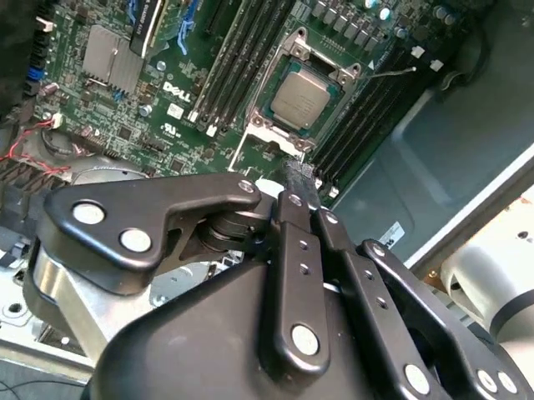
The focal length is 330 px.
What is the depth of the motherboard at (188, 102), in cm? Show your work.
Real size ~ 35.6 cm
Edge pixels: (35, 102), (413, 102)
Size in pixels = 413 - 35 = 378 px
Distance from the camera = focal length * real size / size in pixels = 330 * 35.6 / 378 = 31.1 cm
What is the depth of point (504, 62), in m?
0.22
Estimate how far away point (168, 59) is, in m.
0.29
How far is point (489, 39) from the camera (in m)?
0.24
